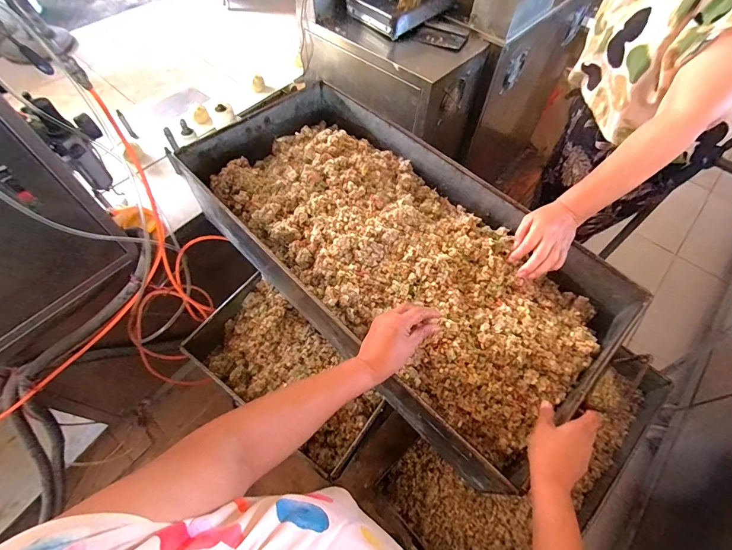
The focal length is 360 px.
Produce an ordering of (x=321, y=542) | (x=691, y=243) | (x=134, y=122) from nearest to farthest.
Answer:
(x=321, y=542)
(x=134, y=122)
(x=691, y=243)

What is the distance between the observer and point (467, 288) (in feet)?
2.211

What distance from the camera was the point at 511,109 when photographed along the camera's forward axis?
5.801 feet

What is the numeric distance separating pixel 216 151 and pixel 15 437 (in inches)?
48.88

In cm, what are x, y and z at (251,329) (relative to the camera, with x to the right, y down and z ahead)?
(-26.3, 12.6, 83.2)

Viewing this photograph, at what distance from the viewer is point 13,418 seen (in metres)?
1.215

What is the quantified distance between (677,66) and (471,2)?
63.2 cm

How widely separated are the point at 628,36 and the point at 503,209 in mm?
363

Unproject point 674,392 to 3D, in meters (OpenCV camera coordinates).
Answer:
(1.127, 0.430, 1.320)

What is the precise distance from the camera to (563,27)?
58.94 inches

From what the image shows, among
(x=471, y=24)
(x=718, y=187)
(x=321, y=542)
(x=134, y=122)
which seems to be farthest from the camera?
(x=718, y=187)

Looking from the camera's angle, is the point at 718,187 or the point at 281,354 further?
the point at 718,187

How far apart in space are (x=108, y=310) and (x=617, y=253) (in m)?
2.229

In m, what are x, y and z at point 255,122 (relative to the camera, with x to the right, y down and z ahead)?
(-0.264, -0.366, 0.868)

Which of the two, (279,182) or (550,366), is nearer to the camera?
(550,366)

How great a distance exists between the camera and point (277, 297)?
842 mm

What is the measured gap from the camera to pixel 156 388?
136.8 cm

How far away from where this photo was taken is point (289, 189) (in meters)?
0.785

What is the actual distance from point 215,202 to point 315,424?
546 mm

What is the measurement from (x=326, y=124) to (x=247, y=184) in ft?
1.035

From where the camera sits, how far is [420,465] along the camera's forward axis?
1.016 meters

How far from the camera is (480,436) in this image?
601mm

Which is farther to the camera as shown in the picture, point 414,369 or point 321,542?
point 414,369
